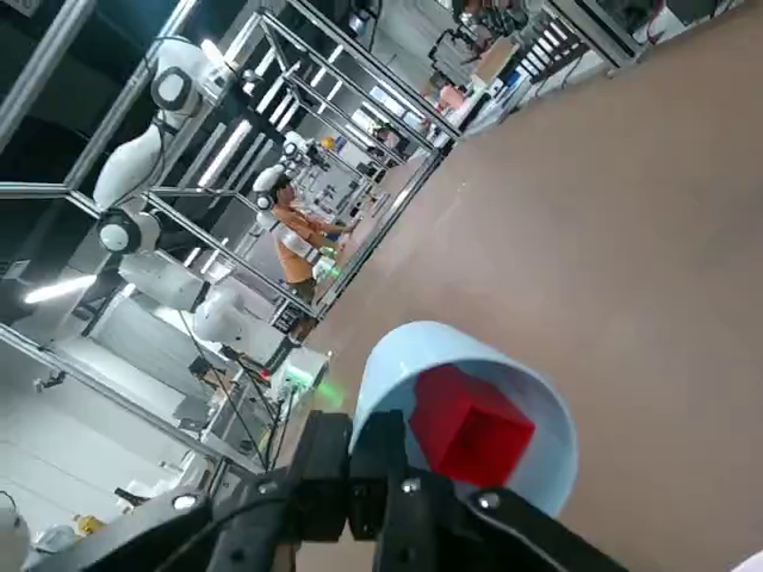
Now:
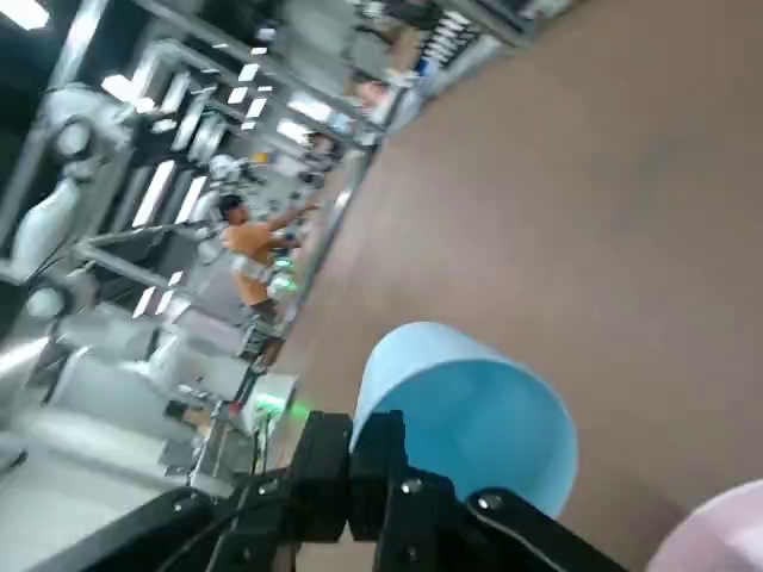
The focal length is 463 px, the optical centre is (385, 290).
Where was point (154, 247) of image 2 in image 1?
[210, 209]
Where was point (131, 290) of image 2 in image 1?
[184, 245]
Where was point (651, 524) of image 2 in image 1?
[709, 554]
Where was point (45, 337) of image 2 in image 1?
[94, 275]
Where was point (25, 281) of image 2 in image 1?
[100, 213]
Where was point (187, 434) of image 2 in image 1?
[206, 393]
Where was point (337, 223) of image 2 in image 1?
[393, 217]
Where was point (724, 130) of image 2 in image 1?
out of view
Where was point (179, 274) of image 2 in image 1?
[225, 240]
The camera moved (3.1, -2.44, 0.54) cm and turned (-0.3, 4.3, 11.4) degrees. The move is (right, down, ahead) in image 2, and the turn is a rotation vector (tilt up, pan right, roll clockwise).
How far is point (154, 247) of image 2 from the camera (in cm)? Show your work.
Same point in image 1: (210, 209)
Lens distortion: small
With the camera's turn undone = (210, 209) rotated by (0.3, -4.3, -11.4) degrees = (156, 245)
Parallax in x = 156 - 154 = 2 px, too small to triangulate
Estimated depth ≈ 485.4 cm
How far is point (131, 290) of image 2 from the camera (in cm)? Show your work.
Same point in image 1: (184, 245)
Lens distortion: small
With the camera's turn undone = (184, 245) rotated by (0.3, -4.3, -11.4) degrees = (136, 287)
Parallax in x = 136 - 131 = 5 px, too small to triangulate
Estimated depth ≈ 462.9 cm
